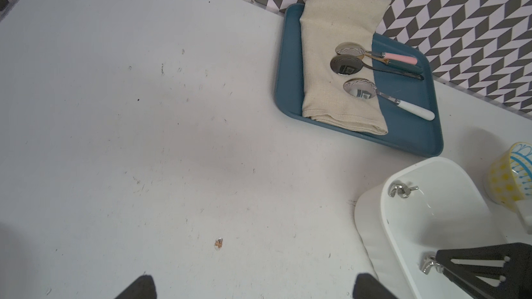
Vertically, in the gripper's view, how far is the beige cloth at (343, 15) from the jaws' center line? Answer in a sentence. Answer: In the wrist camera image, the vertical offset of the beige cloth at (343, 15) from the gripper's pointing line is 113 millimetres up.
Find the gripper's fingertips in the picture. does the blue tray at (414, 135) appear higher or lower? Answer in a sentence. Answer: The blue tray at (414, 135) is higher in the picture.
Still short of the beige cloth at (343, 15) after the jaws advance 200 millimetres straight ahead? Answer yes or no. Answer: Yes
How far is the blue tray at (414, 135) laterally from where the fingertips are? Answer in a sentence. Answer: The left/right displacement of the blue tray at (414, 135) relative to the tool tip is 314 millimetres to the right.
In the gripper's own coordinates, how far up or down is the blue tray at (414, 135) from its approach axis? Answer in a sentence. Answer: The up/down move of the end effector in its own frame that lines it up with the blue tray at (414, 135) is 63 millimetres down.
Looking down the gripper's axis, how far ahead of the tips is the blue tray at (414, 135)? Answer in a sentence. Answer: Measured along the approach axis, the fingertips are short of the blue tray at (414, 135) by 290 millimetres.
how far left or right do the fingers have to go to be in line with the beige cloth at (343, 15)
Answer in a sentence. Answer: The lateral shift required before the jaws line up with the beige cloth at (343, 15) is 191 millimetres to the right.
